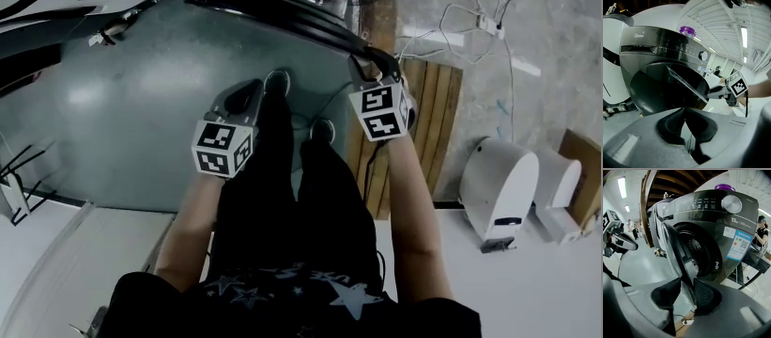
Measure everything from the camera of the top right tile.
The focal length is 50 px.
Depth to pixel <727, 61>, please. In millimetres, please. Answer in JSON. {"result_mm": 4301}
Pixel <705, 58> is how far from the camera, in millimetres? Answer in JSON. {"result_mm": 327}
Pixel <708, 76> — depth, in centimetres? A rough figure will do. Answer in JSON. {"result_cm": 282}
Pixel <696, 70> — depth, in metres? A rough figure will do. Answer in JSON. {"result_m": 0.37}
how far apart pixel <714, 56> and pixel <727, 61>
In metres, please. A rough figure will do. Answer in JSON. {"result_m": 1.64}
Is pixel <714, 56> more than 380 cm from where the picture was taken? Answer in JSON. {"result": true}
